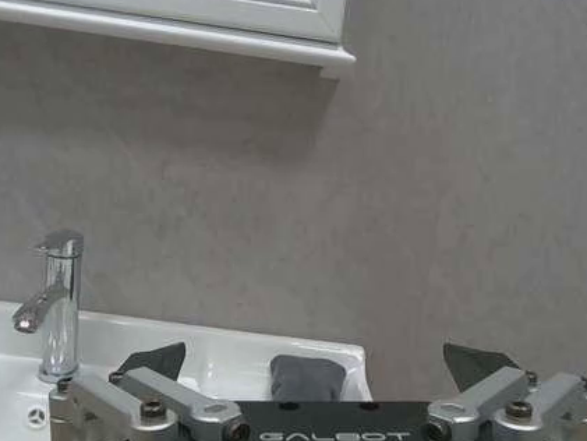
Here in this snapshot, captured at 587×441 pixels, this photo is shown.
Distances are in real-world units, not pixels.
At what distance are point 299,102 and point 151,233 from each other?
269mm

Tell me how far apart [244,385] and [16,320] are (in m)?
0.298

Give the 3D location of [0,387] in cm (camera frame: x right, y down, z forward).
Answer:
(-35.7, 20.3, 65.1)

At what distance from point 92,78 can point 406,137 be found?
426mm

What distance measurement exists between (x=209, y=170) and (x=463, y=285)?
0.393 meters

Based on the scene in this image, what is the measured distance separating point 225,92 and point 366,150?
20.4 centimetres

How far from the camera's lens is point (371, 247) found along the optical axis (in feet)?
2.504

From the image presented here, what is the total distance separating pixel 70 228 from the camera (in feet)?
2.425

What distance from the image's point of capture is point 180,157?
733mm

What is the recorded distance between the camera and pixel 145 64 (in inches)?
28.11

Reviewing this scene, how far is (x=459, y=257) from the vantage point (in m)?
0.770

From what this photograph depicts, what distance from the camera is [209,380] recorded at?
0.723 m

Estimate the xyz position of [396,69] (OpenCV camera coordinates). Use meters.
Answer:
(0.138, -0.202, 0.727)

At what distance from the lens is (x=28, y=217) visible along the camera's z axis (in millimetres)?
734

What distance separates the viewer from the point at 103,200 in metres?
0.736

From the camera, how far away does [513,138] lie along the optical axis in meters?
0.745

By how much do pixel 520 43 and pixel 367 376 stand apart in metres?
0.510

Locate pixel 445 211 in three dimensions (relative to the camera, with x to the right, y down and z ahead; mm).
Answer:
(212, -13, 758)
